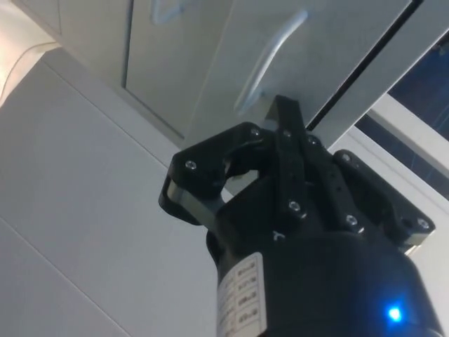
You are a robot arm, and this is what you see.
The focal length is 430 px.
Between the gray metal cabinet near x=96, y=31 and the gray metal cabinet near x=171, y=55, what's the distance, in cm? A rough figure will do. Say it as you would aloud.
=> Nine centimetres
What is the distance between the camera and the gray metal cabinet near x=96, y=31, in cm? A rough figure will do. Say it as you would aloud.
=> Thirty-seven centimetres
